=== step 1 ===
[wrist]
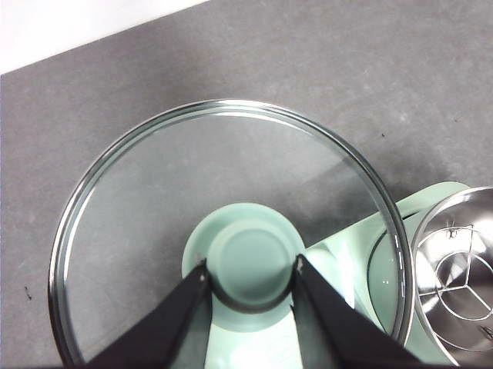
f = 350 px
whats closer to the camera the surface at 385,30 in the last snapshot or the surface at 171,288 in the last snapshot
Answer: the surface at 171,288 in the last snapshot
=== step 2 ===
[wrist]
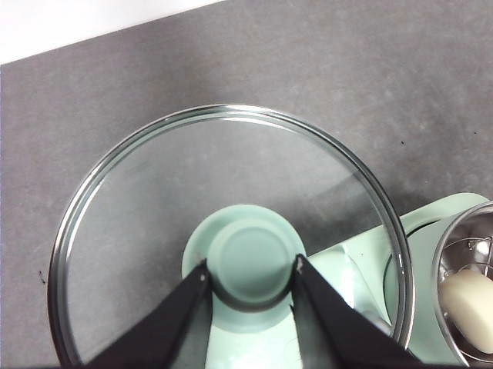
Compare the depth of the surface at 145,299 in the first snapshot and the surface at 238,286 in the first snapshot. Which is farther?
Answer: the surface at 145,299 in the first snapshot
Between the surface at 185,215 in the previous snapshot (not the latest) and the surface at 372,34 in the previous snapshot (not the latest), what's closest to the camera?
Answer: the surface at 185,215 in the previous snapshot (not the latest)
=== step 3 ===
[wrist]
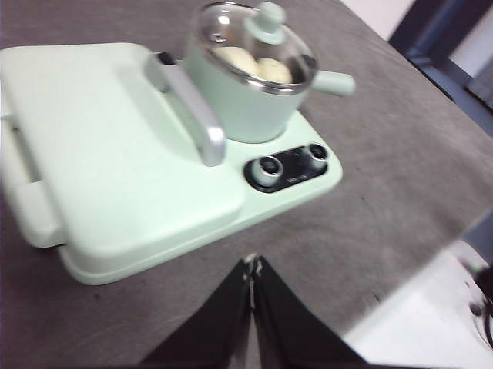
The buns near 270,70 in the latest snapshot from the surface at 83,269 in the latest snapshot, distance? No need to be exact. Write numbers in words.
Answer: twenty-nine centimetres
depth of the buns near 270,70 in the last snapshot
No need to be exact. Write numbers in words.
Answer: forty-one centimetres
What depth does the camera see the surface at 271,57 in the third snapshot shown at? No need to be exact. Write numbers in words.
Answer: forty-one centimetres
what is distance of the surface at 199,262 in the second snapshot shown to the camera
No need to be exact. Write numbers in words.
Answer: twelve centimetres
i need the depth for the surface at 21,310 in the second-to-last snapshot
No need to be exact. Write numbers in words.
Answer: thirty-seven centimetres
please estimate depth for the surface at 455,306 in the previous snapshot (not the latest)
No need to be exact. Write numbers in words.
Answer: twenty-nine centimetres
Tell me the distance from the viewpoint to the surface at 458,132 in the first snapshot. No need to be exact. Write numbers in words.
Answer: forty-six centimetres
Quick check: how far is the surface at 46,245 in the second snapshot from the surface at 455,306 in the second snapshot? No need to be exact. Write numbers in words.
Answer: forty-one centimetres
